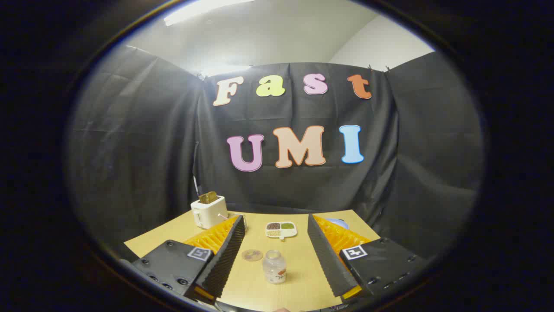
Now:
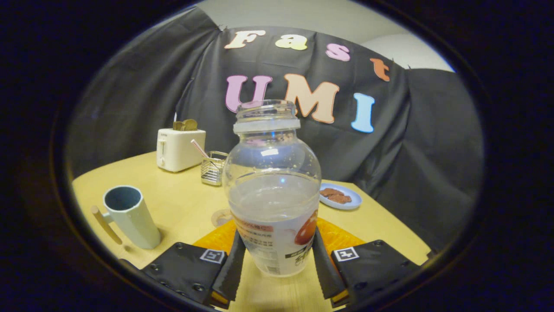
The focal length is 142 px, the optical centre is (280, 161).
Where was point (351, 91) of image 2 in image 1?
[336, 126]
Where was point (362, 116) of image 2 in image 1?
[350, 148]
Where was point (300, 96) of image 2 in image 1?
[291, 148]
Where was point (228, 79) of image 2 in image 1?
[228, 140]
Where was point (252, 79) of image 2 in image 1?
[248, 140]
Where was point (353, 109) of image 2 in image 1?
[341, 143]
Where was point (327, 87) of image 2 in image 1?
[312, 131]
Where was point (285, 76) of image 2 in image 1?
[274, 132]
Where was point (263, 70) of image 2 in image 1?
[254, 128]
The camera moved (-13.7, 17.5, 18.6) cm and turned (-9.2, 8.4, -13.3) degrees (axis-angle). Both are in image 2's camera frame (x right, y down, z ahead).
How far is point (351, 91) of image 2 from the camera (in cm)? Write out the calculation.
Match in image 1: (336, 126)
Lens distortion: too large to triangulate
Depth ≈ 72.9 cm
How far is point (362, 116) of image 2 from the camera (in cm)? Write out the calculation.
Match in image 1: (350, 148)
Lens distortion: too large to triangulate
Depth ≈ 73.9 cm
